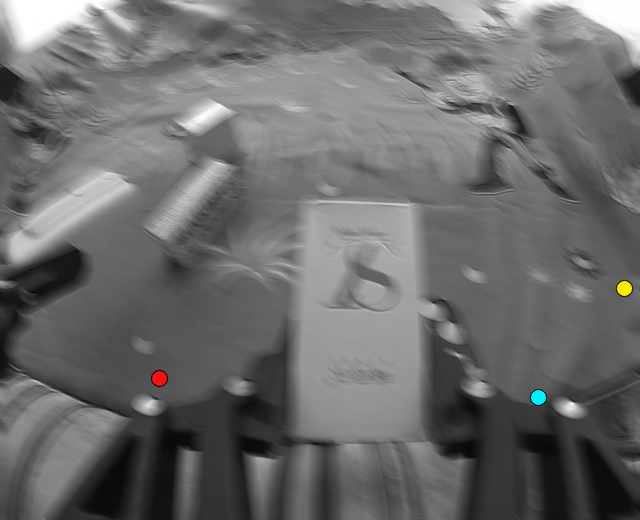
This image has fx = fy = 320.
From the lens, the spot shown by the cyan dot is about 14.5 cm away.
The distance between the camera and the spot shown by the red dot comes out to 17.2 cm.
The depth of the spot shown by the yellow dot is 16.9 cm.
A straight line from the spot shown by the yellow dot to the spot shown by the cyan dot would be 13.5 cm long.
